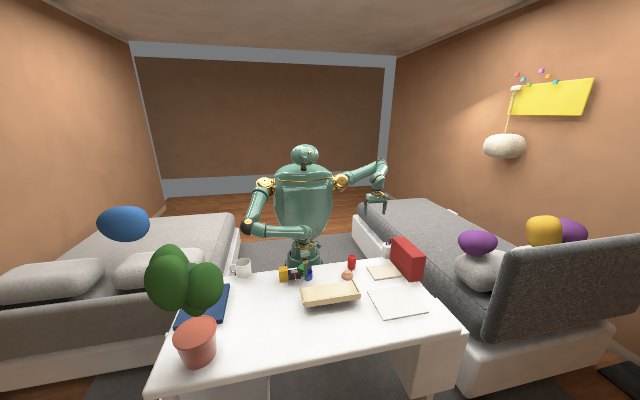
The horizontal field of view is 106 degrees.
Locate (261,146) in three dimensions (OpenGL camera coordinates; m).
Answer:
(-1.581, 1.446, -6.510)

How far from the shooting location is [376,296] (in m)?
1.259

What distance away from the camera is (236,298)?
1.258 m

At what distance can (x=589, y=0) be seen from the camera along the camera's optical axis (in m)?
1.751

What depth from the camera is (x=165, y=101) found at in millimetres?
5711

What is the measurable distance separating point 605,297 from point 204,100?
22.875 feet

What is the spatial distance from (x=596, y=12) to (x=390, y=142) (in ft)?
10.010

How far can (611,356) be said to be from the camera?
67.98 inches

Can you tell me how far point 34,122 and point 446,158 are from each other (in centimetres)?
424.0

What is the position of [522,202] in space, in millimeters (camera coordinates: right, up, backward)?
(1946, -24, -2315)

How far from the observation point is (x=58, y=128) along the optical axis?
2184 mm

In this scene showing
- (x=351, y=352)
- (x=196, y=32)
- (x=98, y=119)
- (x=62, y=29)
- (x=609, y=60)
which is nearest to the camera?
(x=351, y=352)

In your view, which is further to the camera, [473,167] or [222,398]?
[473,167]

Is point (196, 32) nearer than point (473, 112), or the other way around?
point (473, 112)

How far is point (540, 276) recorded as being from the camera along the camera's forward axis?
3.673ft

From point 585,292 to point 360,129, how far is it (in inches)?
244.89

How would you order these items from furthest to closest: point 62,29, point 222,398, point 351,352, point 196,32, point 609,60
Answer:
1. point 196,32
2. point 62,29
3. point 609,60
4. point 222,398
5. point 351,352

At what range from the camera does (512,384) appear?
1.460 meters

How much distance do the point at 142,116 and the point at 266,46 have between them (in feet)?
7.182

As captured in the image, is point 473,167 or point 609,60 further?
point 473,167

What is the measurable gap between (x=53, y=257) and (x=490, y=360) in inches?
130.13

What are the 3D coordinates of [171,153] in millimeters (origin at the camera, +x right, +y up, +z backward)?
(-3764, 1179, -6105)

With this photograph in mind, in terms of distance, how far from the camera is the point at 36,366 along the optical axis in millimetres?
1437
